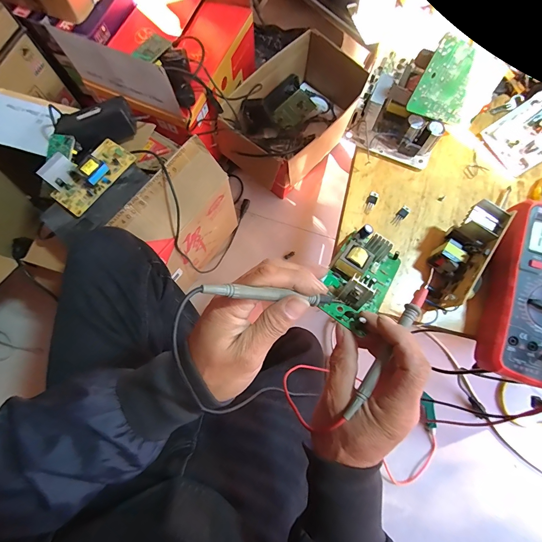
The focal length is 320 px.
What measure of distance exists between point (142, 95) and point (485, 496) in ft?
4.11

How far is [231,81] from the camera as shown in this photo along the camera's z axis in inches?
34.74

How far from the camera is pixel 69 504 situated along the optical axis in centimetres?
25.1

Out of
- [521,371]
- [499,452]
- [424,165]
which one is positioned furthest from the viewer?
[499,452]

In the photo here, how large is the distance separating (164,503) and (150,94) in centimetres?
74.9

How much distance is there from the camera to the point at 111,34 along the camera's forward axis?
0.80 metres

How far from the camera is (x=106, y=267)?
472 millimetres

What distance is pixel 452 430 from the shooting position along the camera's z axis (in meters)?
0.80

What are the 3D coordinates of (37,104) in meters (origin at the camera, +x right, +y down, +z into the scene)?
(-0.546, -0.388, 0.745)

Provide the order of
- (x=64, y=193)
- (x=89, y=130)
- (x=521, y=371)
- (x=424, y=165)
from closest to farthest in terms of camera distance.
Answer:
(x=521, y=371) < (x=424, y=165) < (x=64, y=193) < (x=89, y=130)

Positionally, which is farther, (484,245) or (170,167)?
(170,167)

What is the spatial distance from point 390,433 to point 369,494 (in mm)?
68

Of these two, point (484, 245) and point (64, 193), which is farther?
point (64, 193)

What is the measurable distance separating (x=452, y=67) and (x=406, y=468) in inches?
33.79

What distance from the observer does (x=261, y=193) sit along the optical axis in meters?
0.99

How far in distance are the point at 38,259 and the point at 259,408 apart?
544 mm

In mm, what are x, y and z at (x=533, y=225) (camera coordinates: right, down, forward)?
(270, -46, 328)

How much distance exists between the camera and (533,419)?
2.697 feet

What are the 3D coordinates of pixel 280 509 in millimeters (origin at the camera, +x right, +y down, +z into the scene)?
(13, 304, 408)

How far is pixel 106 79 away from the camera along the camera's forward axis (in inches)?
28.72

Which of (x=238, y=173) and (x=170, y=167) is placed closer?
(x=170, y=167)

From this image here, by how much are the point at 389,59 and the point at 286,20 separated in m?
0.96

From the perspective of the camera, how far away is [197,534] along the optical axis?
31.5 centimetres
